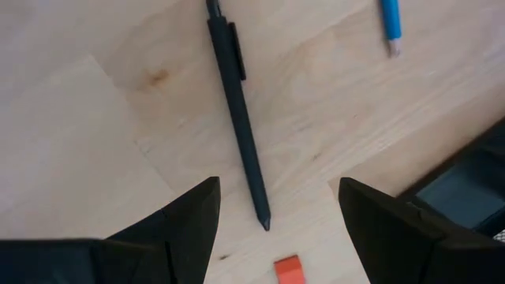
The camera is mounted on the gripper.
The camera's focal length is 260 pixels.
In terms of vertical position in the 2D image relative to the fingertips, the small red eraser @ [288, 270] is further down.
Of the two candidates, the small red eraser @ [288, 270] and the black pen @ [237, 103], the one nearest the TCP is the black pen.
